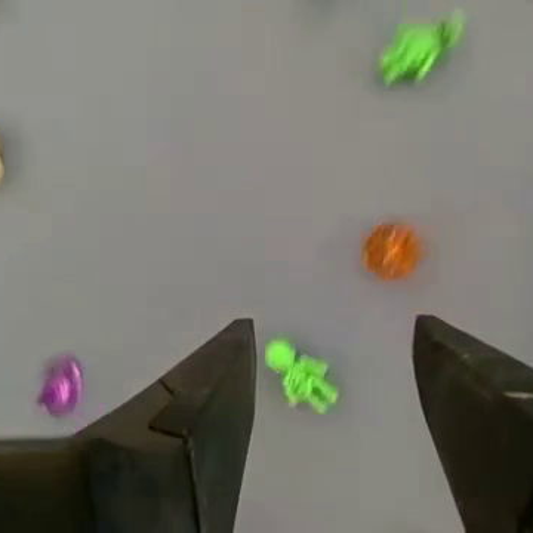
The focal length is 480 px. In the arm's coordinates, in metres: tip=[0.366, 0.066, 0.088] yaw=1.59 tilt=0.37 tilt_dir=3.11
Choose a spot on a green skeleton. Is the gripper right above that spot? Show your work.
Green skeleton: at (304, 370)
Going straight down, the gripper lands at: (308, 311)
Gap right in the picture ~ -0.001 m
Gap up in the picture ~ -0.024 m
Picture right, in the arm's axes = (cos(yaw), sin(yaw)) = (cos(1.59), sin(1.59)) = (-0.019, 1.000)
Picture up, in the arm's axes = (-sin(yaw), cos(yaw)) = (-1.000, -0.019)
Move = gap right * picture right + gap up * picture up = -0.001 * (-0.019, 1.000) + (-0.024) * (-1.000, -0.019) = (0.024, -0.001) m
New position = tip + move = (0.366, 0.066) + (0.024, -0.001) = (0.390, 0.065) m
Length of the move = sqrt(0.024**2 + (-0.001)**2) = 0.024 m
Lined up (within 0.02 m)? 0.024 >= 0.02, so no
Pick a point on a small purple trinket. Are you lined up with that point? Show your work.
Small purple trinket: at (59, 397)
Going straight down, the gripper lands at: (308, 311)
Gap right in the picture ~ -0.103 m
Gap up in the picture ~ -0.035 m
Picture right, in the arm's axes = (cos(yaw), sin(yaw)) = (cos(1.59), sin(1.59)) = (-0.019, 1.000)
Picture up, in the arm's axes = (-sin(yaw), cos(yaw)) = (-1.000, -0.019)
Move = gap right * picture right + gap up * picture up = -0.103 * (-0.019, 1.000) + (-0.035) * (-1.000, -0.019) = (0.037, -0.102) m
New position = tip + move = (0.366, 0.066) + (0.037, -0.102) = (0.403, -0.036) m
Length of the move = sqrt(0.037**2 + (-0.102)**2) = 0.109 m
Lined up (within 0.02 m)? 0.109 >= 0.02, so no
